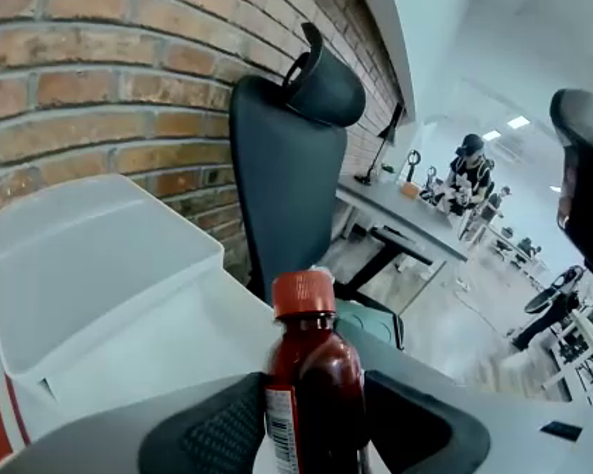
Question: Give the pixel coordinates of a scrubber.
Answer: Not in the image

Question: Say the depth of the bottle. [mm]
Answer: 70 millimeters

